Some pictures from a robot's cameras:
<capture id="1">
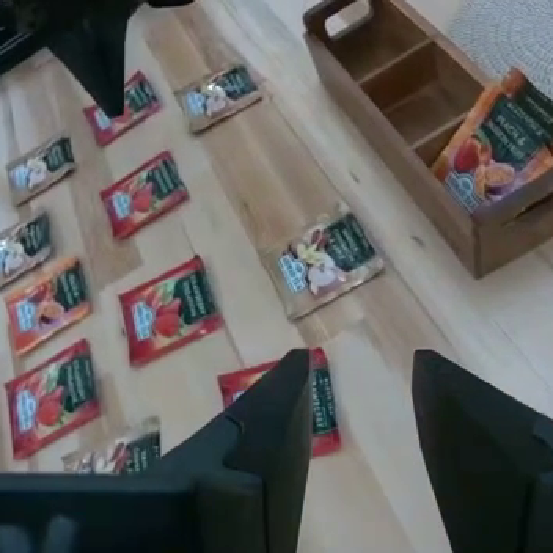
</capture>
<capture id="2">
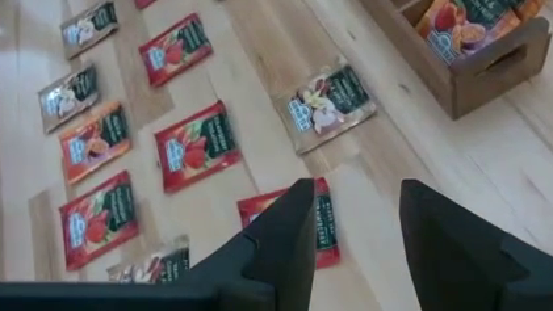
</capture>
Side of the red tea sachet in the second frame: left.
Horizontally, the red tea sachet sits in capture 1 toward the left.
